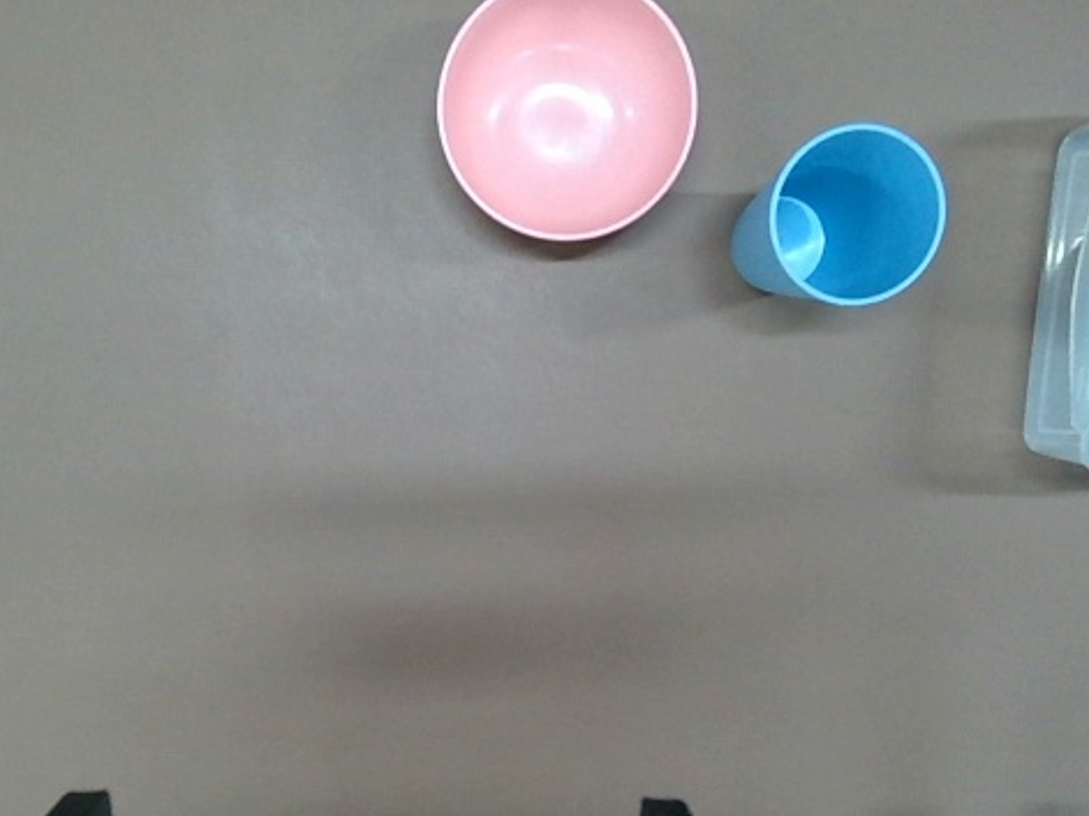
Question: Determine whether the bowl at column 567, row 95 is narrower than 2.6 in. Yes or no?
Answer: no

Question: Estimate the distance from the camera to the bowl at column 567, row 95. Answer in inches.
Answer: 19.7 in

